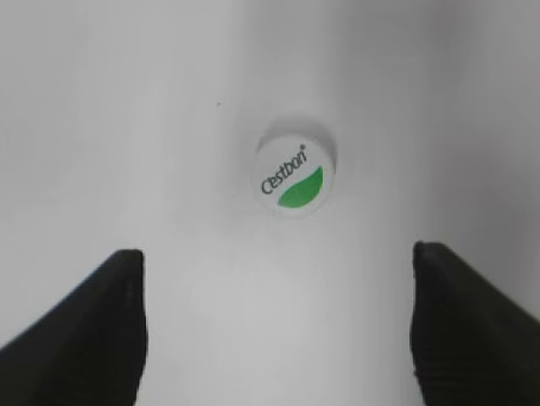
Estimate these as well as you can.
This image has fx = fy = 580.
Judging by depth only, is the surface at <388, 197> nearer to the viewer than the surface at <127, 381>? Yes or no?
no
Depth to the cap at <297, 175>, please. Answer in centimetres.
roughly 20.5 cm
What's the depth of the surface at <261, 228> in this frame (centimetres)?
roughly 22.6 cm
